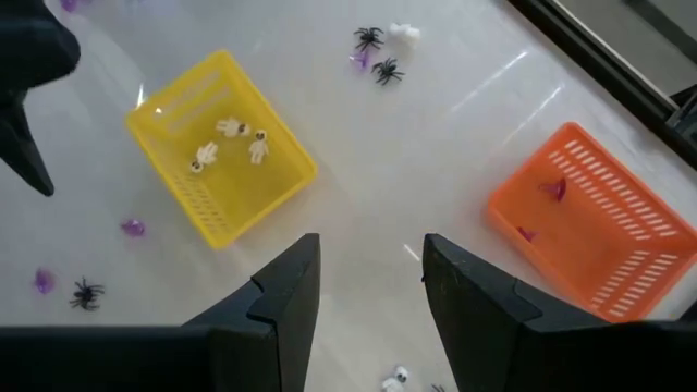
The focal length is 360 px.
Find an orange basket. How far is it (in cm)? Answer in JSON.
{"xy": [588, 212], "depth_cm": 35.0}
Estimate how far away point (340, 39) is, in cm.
38.9
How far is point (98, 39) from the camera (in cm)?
39.2
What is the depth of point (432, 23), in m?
0.391
